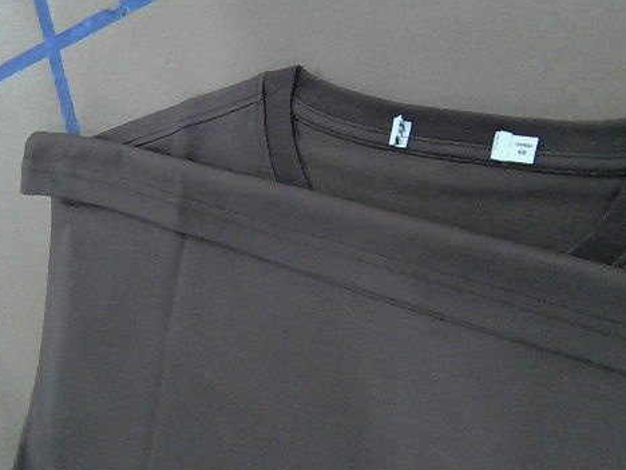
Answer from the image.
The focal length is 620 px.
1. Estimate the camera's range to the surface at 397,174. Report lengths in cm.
Approximately 31 cm
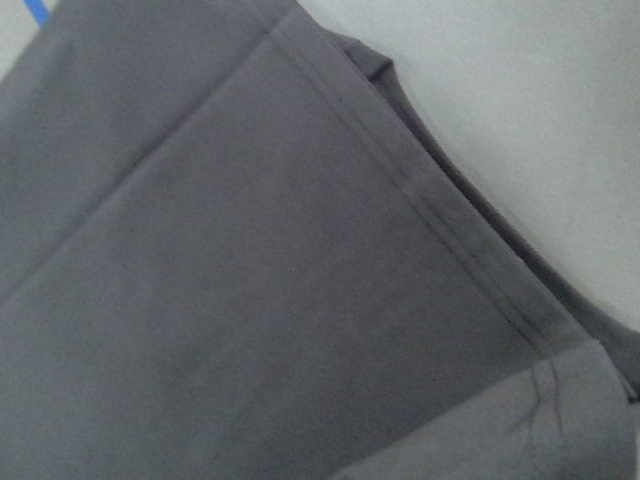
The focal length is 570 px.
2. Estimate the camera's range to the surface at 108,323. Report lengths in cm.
Approximately 31 cm
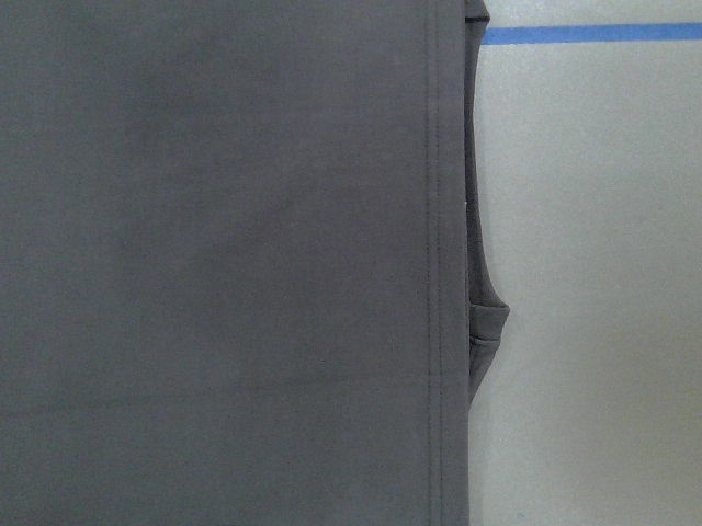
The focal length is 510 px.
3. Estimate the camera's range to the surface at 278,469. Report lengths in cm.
Approximately 28 cm
